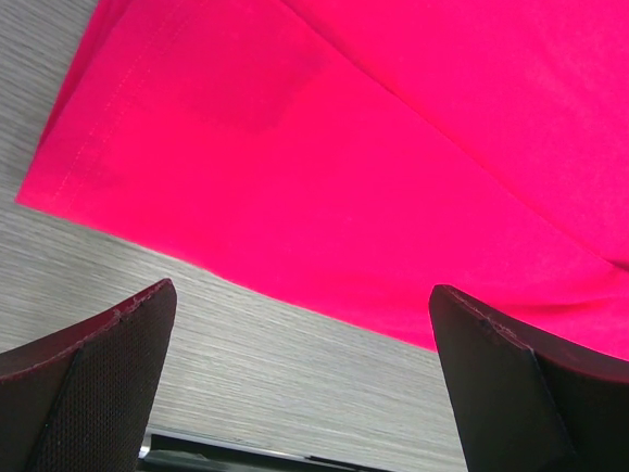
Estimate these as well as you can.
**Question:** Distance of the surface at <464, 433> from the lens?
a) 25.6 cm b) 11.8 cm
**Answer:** b)

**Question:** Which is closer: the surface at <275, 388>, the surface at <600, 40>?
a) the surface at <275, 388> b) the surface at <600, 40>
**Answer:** b)

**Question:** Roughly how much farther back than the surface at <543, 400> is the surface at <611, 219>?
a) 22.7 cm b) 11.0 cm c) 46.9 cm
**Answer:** a)

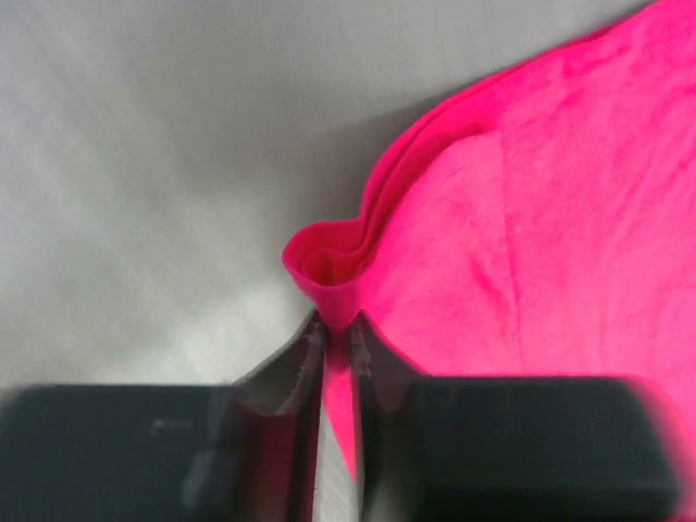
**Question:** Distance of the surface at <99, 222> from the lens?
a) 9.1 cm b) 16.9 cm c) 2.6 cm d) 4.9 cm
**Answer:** b)

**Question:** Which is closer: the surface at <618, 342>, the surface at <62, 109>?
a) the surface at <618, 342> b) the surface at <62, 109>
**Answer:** b)

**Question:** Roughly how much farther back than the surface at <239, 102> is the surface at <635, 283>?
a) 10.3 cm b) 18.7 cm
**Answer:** a)

